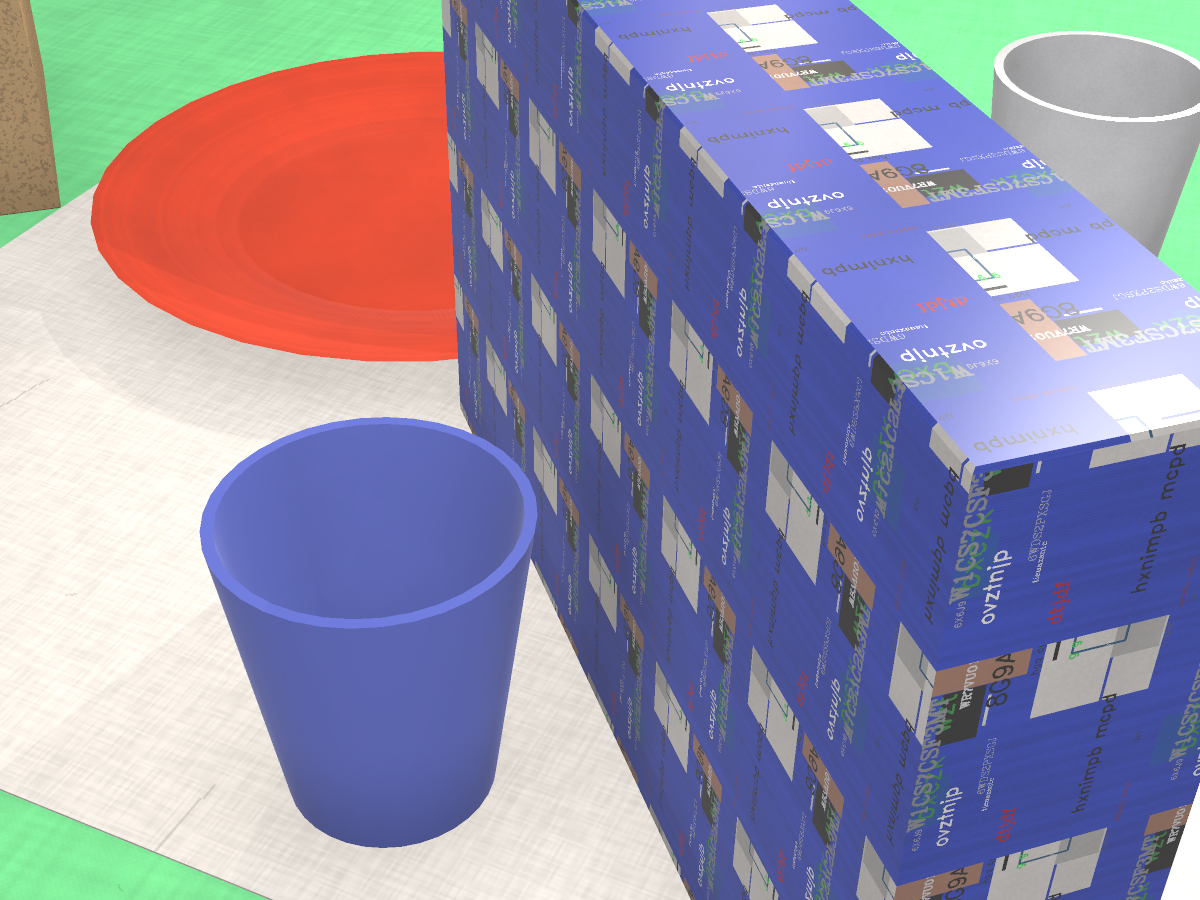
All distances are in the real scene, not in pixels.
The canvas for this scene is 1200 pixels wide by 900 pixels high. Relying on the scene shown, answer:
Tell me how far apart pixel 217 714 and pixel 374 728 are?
0.09 metres

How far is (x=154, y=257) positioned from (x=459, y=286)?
15.3 cm

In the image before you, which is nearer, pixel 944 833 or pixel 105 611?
pixel 944 833

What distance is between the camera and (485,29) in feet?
1.45

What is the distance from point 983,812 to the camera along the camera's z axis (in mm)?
277

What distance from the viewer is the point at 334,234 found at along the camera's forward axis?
66.2 cm

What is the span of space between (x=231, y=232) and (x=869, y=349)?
0.45m

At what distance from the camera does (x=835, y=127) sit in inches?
12.37

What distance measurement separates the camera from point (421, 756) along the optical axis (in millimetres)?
396

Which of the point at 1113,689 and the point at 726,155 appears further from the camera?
the point at 726,155

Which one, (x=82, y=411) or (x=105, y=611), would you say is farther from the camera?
(x=82, y=411)

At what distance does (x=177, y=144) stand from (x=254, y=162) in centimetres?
3.3

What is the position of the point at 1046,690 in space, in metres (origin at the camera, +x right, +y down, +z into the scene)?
(0.071, 0.038, 0.263)

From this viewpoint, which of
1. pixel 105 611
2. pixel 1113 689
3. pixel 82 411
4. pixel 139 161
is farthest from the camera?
pixel 139 161

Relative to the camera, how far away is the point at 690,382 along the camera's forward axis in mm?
335

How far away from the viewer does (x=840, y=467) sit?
271mm

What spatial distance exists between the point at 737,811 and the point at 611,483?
0.09m

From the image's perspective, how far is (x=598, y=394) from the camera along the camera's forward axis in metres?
0.40

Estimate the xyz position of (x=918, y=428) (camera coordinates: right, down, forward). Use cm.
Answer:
(4.6, -0.3, 24.2)

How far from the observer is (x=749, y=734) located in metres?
0.34

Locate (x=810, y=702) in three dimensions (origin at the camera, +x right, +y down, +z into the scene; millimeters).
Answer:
(39, 46, 304)

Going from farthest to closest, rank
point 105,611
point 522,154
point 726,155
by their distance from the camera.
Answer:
point 105,611 > point 522,154 > point 726,155

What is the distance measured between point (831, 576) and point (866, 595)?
13mm
